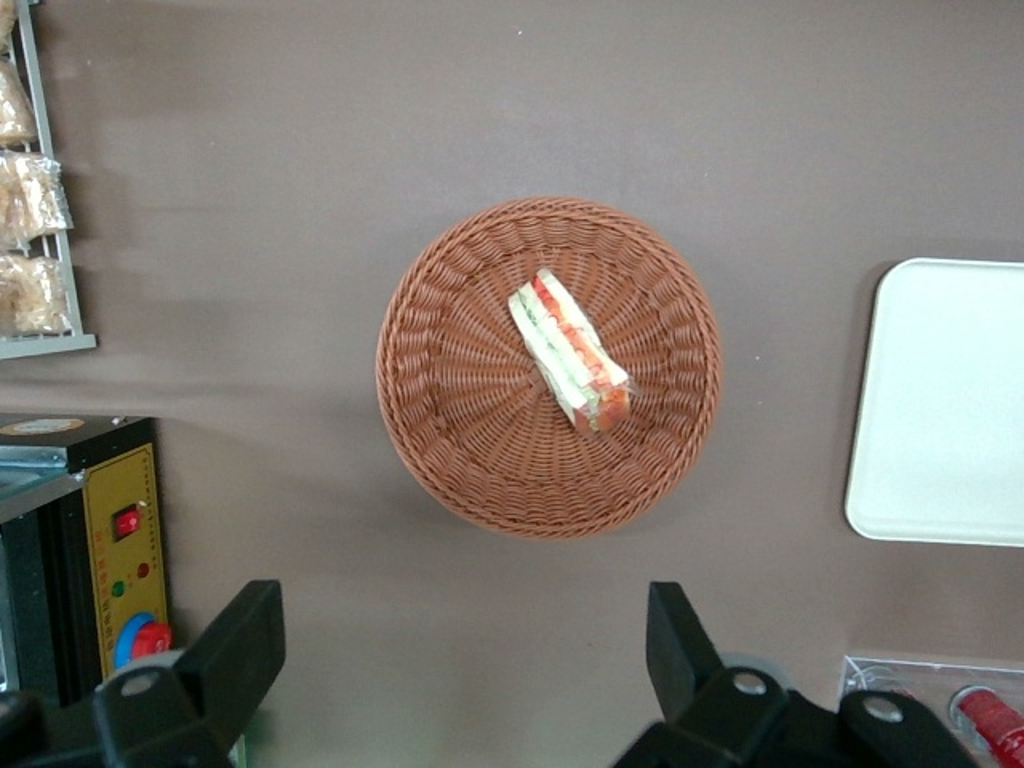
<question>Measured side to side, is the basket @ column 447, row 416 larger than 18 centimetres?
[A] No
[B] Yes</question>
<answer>B</answer>
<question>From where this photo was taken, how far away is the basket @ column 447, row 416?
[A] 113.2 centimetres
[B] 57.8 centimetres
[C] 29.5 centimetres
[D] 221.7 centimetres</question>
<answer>B</answer>
